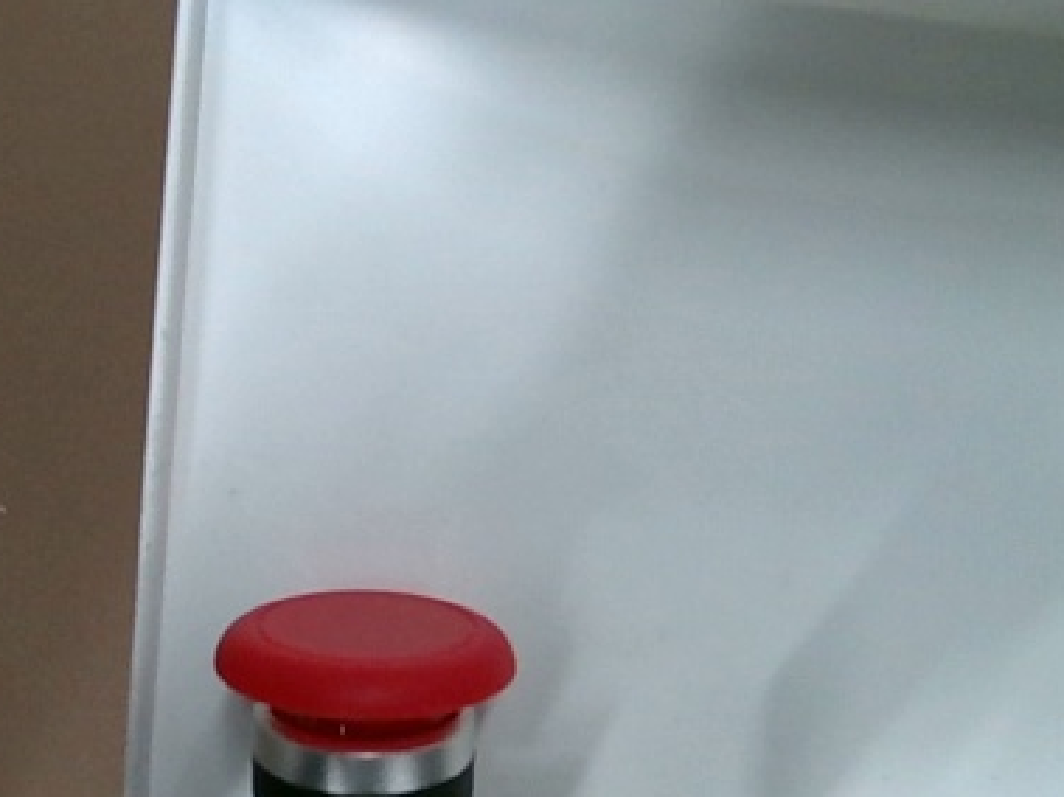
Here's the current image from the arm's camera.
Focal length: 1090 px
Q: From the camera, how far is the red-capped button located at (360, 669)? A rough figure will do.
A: approximately 14cm
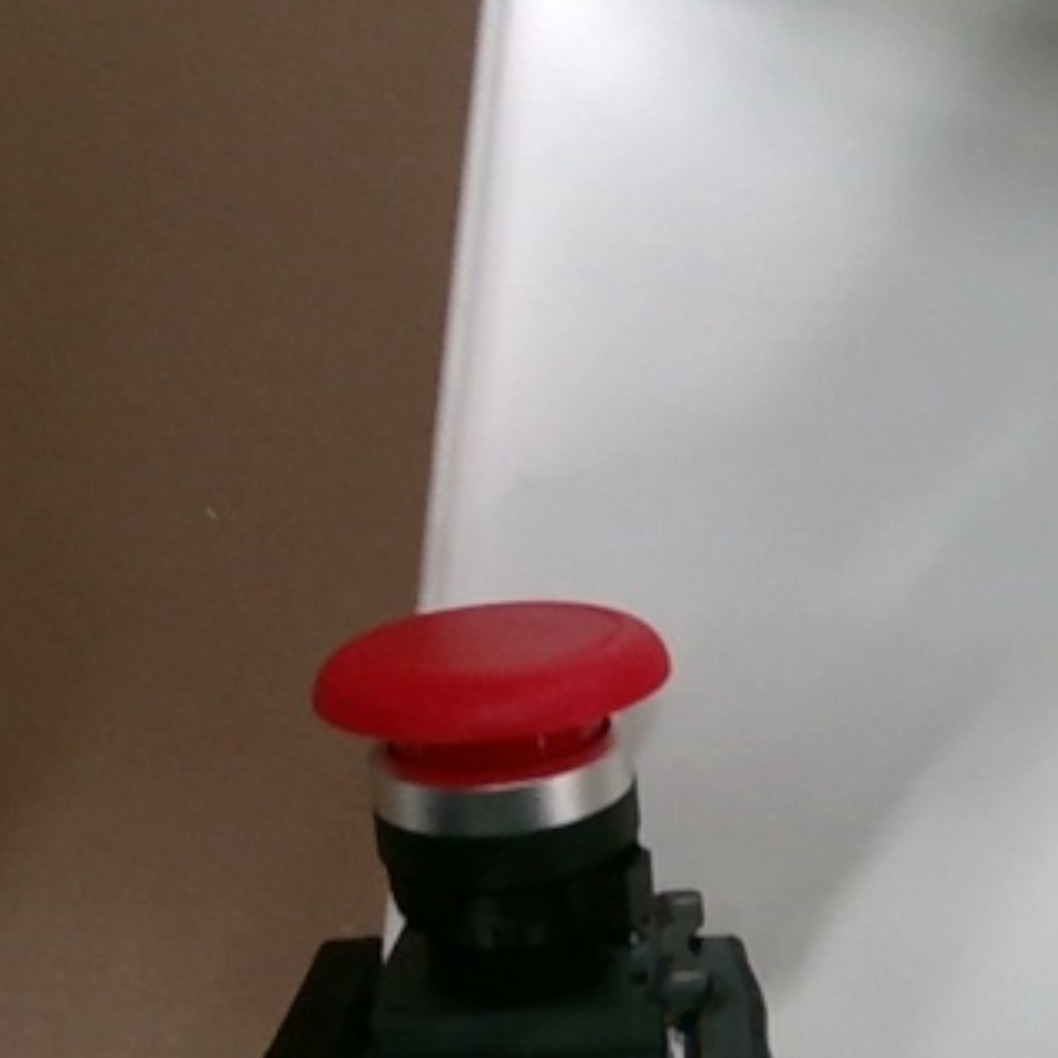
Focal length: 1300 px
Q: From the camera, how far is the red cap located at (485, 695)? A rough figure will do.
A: approximately 14cm
